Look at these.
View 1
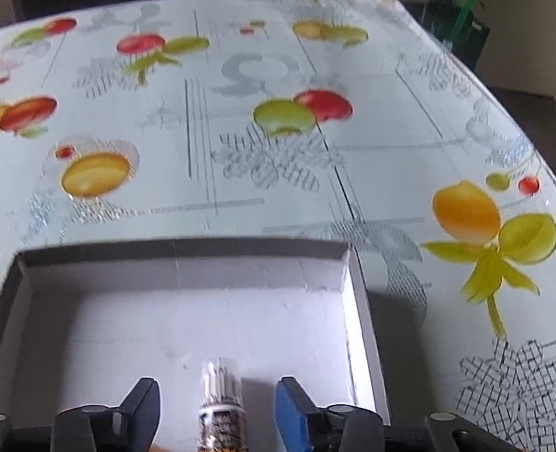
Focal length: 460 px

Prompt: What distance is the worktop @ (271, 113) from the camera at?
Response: Its depth is about 0.399 m.

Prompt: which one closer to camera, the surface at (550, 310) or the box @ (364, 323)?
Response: The box @ (364, 323), it seems.

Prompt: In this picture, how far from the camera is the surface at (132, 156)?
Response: 0.353 m or so.

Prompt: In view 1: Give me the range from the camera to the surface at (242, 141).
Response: The surface at (242, 141) sits about 0.370 m away.

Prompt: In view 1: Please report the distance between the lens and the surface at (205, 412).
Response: Roughly 0.202 m from the viewpoint.

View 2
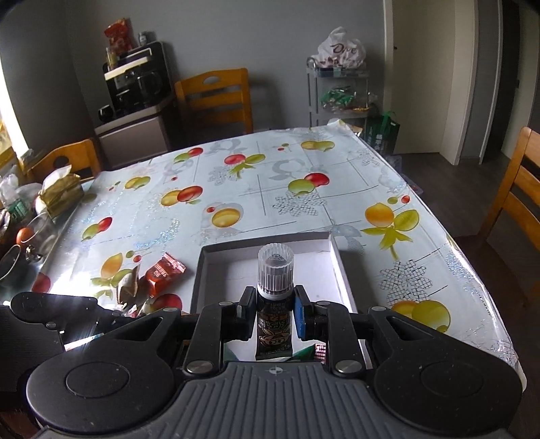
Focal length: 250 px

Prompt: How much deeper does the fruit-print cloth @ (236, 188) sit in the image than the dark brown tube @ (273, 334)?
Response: Roughly 0.416 m.

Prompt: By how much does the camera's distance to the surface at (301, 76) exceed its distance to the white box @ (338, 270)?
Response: Approximately 1.048 m.

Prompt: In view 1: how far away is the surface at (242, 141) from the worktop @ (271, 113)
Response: They're about 0.048 m apart.

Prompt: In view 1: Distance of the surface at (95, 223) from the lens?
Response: 0.304 m, roughly.

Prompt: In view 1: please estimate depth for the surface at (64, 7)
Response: I'd say 1.194 m.

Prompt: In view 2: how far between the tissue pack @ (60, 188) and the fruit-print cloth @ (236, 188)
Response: roughly 0.555 m

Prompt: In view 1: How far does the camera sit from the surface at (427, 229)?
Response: Estimated at 0.314 m.

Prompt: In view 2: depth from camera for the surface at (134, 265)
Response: The depth is 0.410 m.

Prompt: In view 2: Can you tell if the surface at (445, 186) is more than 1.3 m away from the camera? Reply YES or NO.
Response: YES

